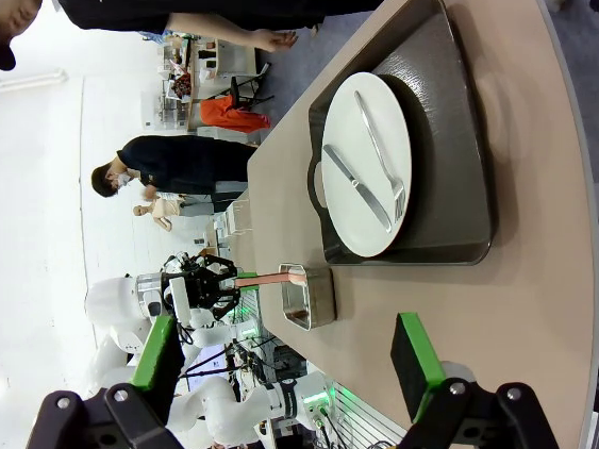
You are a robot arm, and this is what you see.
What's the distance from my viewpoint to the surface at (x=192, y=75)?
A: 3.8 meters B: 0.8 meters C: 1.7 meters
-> A
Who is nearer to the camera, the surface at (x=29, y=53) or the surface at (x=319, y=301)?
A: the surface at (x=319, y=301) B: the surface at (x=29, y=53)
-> A
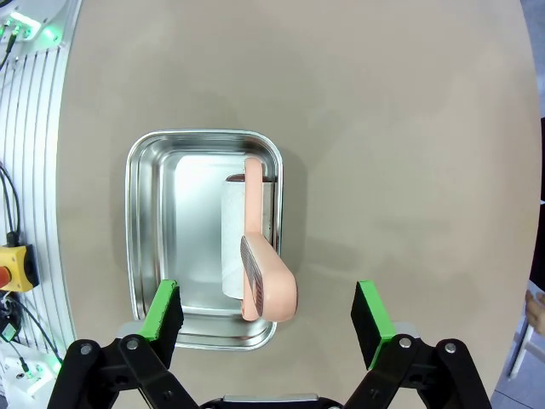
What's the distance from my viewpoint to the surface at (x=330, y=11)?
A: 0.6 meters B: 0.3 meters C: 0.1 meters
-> B
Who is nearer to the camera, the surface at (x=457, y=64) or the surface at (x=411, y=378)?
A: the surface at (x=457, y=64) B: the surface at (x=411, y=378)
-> B
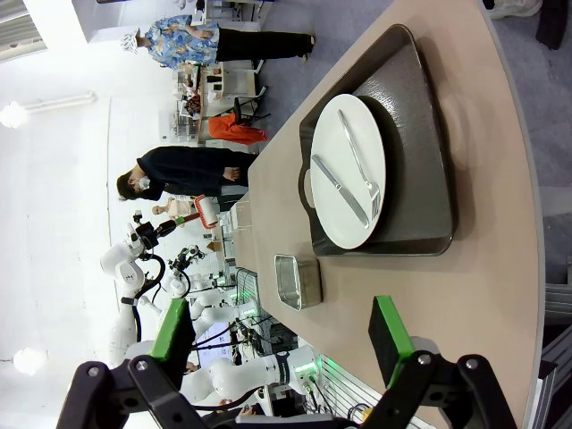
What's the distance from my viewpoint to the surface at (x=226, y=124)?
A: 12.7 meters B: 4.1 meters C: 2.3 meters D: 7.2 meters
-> B
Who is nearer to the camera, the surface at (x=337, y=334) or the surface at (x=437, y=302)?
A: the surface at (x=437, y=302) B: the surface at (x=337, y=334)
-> A
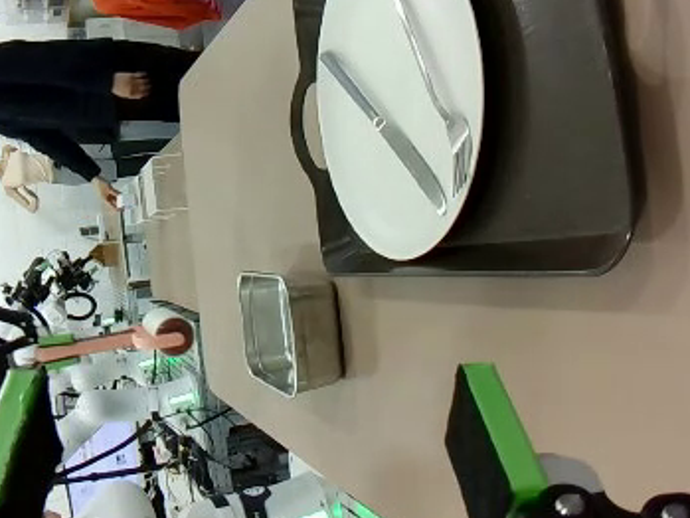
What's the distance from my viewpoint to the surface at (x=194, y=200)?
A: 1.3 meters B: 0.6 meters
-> A
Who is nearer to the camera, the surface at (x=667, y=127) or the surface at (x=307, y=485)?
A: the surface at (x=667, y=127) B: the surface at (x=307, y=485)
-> A
